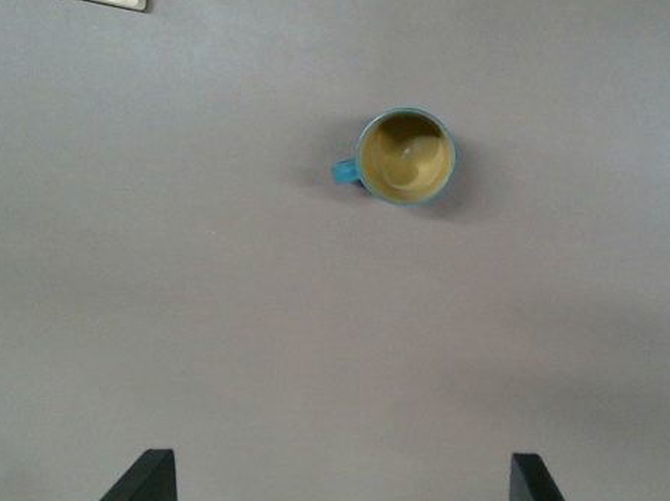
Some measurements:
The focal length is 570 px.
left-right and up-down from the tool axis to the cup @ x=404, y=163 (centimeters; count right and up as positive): [+3.2, +10.6]
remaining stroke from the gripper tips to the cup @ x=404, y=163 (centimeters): 42.4
